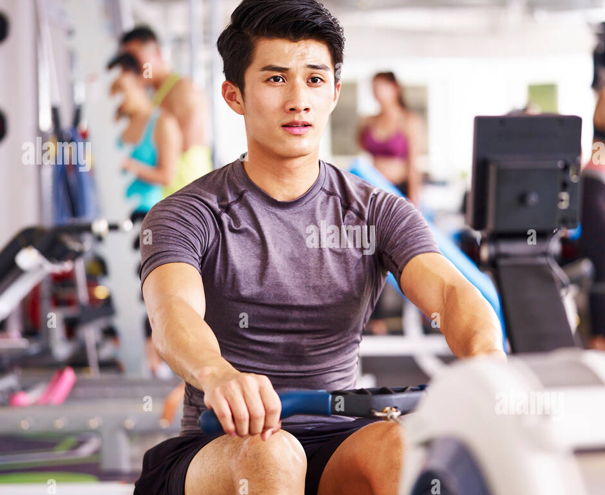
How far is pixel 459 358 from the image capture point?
123cm

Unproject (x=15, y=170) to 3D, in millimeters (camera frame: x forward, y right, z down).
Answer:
(6944, -2202, -593)

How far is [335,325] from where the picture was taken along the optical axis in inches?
54.6

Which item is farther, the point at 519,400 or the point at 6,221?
the point at 6,221

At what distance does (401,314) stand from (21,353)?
369 centimetres

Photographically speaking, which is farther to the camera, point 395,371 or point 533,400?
point 395,371

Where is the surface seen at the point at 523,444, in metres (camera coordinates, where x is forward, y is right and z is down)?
(0.73, 0.18, 0.16)

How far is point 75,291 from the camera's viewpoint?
224 inches

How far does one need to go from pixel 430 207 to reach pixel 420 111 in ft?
10.1

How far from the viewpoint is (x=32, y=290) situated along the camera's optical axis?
604 centimetres

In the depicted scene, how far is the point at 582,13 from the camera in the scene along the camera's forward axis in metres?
8.83

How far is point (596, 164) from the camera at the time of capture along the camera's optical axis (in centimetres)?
397

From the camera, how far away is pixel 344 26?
31.0 ft

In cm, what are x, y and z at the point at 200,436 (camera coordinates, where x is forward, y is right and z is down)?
(134, -15, 28)

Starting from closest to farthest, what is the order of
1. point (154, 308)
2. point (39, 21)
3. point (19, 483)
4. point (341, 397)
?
point (341, 397) → point (154, 308) → point (19, 483) → point (39, 21)

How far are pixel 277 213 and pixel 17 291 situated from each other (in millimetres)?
1838

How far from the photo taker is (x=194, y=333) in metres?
1.17

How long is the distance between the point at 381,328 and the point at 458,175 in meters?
4.35

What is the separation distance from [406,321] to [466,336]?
4036 millimetres

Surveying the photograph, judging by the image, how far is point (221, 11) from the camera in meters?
8.11

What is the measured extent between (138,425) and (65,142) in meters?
1.63

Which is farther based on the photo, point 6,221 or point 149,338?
point 6,221

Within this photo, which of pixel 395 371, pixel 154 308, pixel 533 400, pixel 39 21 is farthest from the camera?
pixel 395 371
